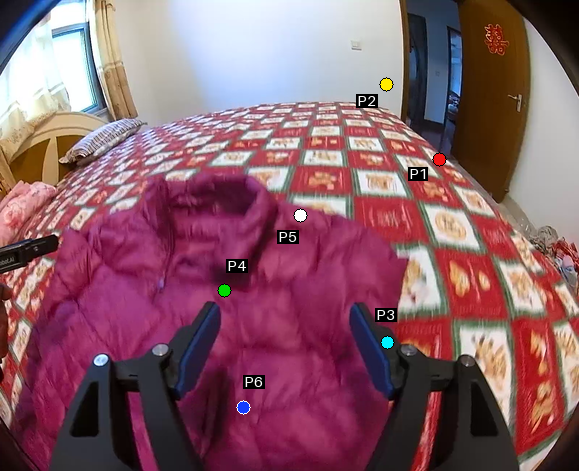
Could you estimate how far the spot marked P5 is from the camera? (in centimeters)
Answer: About 24.2 cm.
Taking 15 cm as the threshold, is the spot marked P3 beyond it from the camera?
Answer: No.
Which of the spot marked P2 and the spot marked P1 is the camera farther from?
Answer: The spot marked P2.
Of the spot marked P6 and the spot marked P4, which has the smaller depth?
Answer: The spot marked P6.
